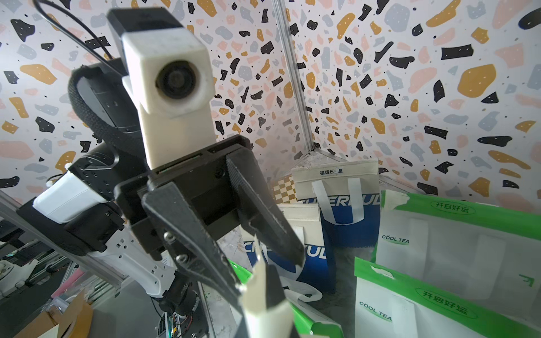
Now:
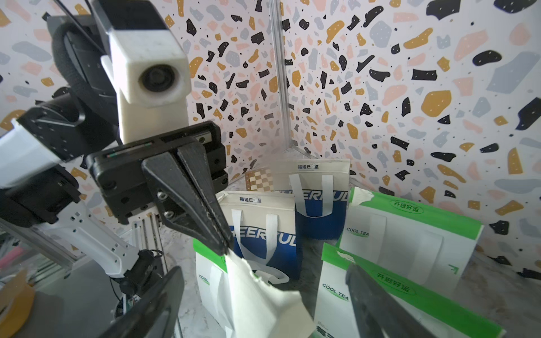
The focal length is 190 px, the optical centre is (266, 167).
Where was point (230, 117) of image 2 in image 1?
[248, 130]
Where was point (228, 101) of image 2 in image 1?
[244, 115]
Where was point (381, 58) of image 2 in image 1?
[402, 43]
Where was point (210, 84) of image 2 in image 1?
[226, 100]
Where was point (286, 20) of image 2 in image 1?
[294, 25]
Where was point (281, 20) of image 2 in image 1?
[289, 25]
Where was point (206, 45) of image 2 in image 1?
[218, 65]
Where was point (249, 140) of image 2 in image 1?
[270, 149]
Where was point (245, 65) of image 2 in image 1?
[258, 76]
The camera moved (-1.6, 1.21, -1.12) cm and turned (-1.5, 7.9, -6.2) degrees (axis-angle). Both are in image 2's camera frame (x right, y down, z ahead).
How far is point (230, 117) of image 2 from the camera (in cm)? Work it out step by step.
Match in image 1: (248, 130)
Lens distortion: small
With the camera's turn undone = (248, 130) rotated by (1.5, -7.9, 6.2) degrees = (225, 121)
Shift in x = 225 - 230 = -5 px, too small to triangulate
Estimated depth ≈ 82.8 cm
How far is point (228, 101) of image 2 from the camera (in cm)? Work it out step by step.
Match in image 1: (244, 115)
Lens distortion: small
With the camera's turn undone = (244, 115) rotated by (1.5, -7.9, 6.2) degrees = (223, 105)
Shift in x = 223 - 228 = -5 px, too small to triangulate
Estimated depth ≈ 79.5 cm
